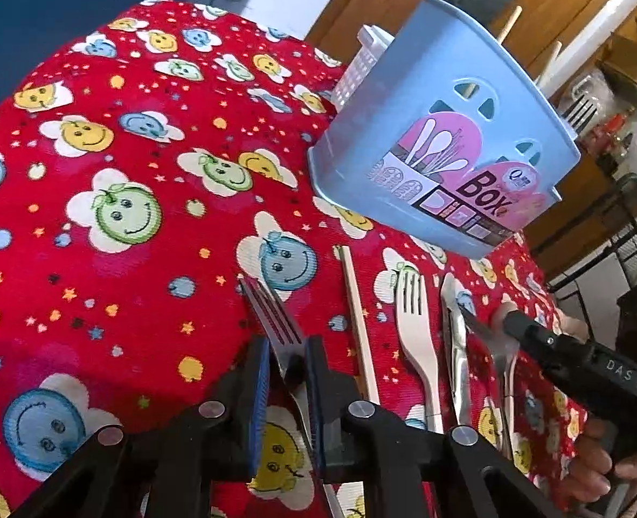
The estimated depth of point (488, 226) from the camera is 0.238 m.
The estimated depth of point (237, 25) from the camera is 0.287 m.
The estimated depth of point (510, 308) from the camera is 0.250 m.
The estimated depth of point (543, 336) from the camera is 0.190 m.
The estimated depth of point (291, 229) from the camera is 0.157 m.
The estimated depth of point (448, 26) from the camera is 0.124 m.
